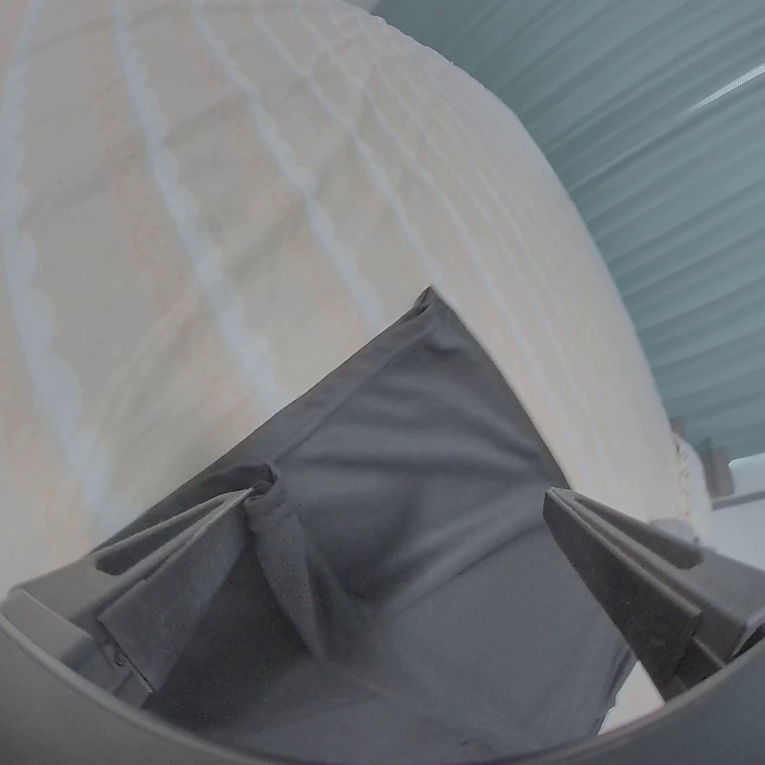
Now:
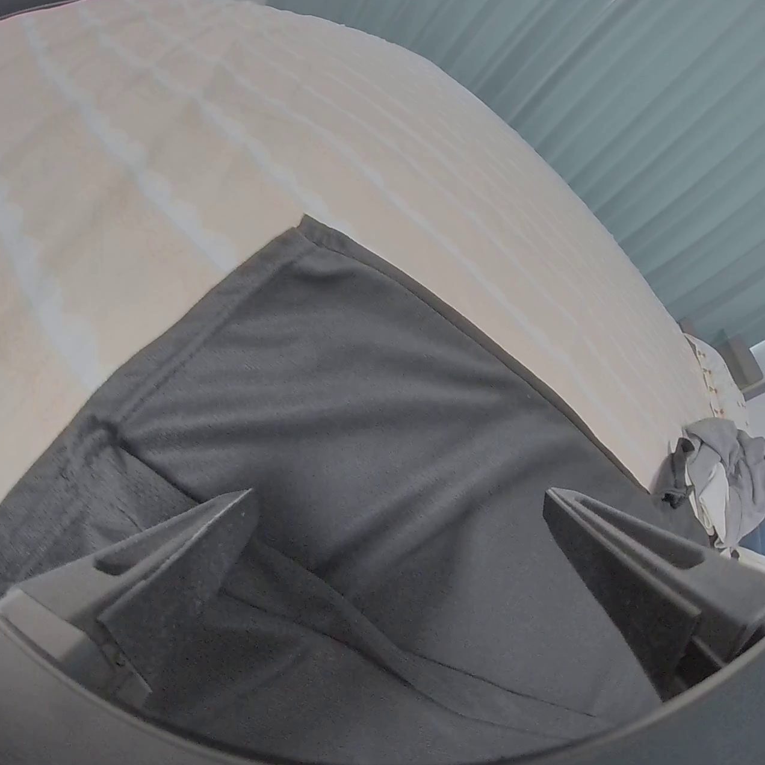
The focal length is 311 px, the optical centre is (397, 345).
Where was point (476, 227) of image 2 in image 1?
[536, 312]
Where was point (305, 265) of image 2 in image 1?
[435, 339]
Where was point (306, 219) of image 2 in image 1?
[431, 290]
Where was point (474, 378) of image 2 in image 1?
[516, 448]
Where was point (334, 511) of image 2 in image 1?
[422, 529]
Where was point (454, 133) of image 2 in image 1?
[532, 208]
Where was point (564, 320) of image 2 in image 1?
[580, 408]
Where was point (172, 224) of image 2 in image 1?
[335, 267]
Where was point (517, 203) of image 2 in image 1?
[568, 290]
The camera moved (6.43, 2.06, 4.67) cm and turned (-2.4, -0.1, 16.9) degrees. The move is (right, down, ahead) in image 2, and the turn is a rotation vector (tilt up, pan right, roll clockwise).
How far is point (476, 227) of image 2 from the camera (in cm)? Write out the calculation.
Same point in image 1: (536, 312)
Lens distortion: too large to triangulate
Estimated depth ~ 29.8 cm
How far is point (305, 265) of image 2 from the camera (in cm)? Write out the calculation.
Same point in image 1: (435, 339)
Lens distortion: small
Corrected for the turn = (435, 339) rotated by (2.4, 0.1, -16.9) degrees = (430, 315)
Shift in x = 430 - 305 = 125 px
Pixels from centre = 430 - 397 = 33 px
Depth = (focal length * move right - pixels from centre * move ahead) / shift = (311 * 6.43 - 33 * 4.67) / 125 = (1999.73 - 154.11) / 125 = 1845.62 / 125 = 14.8 cm
